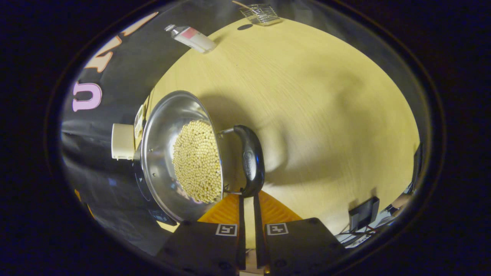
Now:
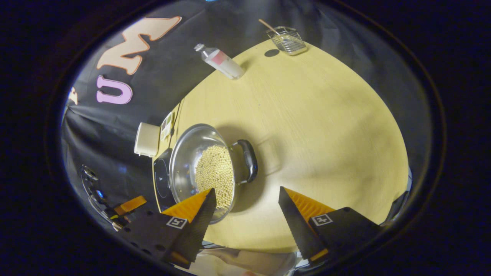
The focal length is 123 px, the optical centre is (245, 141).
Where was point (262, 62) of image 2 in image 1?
[235, 34]
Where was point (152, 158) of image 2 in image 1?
[131, 161]
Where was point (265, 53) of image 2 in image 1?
[238, 28]
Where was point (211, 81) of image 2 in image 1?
[180, 61]
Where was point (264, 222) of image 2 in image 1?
hidden
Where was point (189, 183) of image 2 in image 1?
[167, 173]
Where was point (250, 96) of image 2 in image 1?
[225, 61]
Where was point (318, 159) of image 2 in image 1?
[322, 107]
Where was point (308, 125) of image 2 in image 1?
[298, 75]
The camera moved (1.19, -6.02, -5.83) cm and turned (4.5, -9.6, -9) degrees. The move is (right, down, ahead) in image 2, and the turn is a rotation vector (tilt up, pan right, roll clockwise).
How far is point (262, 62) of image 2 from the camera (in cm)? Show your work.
In image 1: (235, 34)
Lens distortion: too large to triangulate
Depth by eye ~ 31.8 cm
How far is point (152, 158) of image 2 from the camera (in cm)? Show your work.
In image 1: (131, 161)
Lens distortion: too large to triangulate
Depth by eye ~ 76.6 cm
